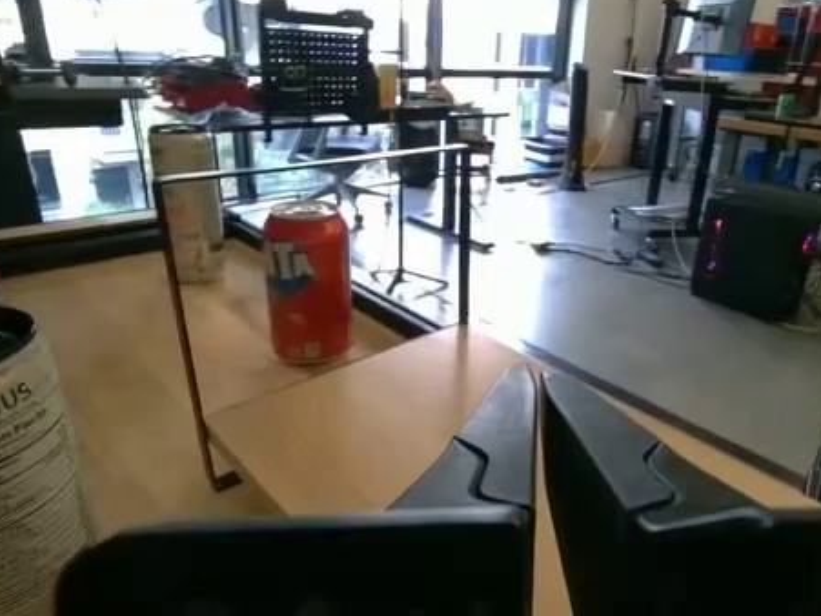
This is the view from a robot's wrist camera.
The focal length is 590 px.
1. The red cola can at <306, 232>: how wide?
6.1 cm.
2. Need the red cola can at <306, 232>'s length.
12.6 cm.
